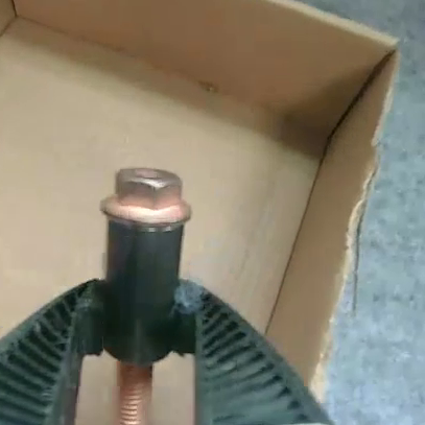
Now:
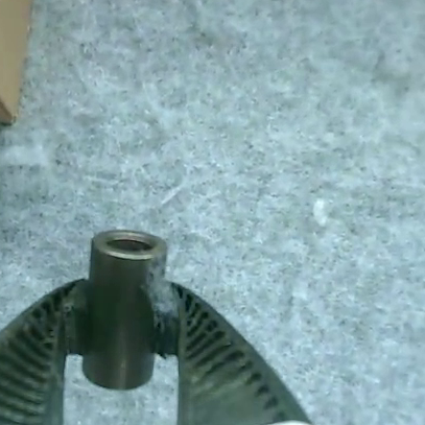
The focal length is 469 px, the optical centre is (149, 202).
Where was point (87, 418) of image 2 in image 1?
out of view
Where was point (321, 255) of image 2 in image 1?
out of view
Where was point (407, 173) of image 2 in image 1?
out of view
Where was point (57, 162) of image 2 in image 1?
out of view
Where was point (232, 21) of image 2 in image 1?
out of view
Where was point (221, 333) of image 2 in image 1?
on the gripper
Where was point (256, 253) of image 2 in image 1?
out of view
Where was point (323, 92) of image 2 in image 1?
out of view
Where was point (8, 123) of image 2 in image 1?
out of view
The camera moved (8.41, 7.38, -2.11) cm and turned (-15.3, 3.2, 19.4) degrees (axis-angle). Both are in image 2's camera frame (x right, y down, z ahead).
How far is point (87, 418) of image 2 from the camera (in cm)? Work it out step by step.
Same point in image 1: out of view, so can't triangulate
Depth ~ 16.0 cm
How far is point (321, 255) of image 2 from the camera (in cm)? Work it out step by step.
Same point in image 1: out of view, so can't triangulate
Depth ~ 17.1 cm
